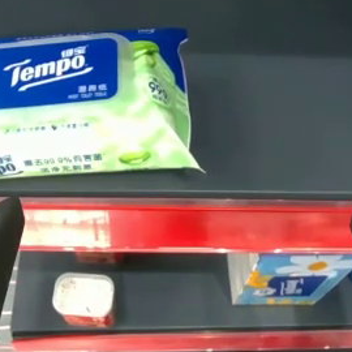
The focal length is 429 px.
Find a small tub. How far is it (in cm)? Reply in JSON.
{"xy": [83, 295], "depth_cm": 66.8}
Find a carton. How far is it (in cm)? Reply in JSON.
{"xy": [283, 274], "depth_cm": 61.3}
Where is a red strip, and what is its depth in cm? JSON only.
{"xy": [172, 226], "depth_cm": 32.4}
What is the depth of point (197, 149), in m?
0.341
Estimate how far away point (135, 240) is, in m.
0.329
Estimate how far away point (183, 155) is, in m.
0.295
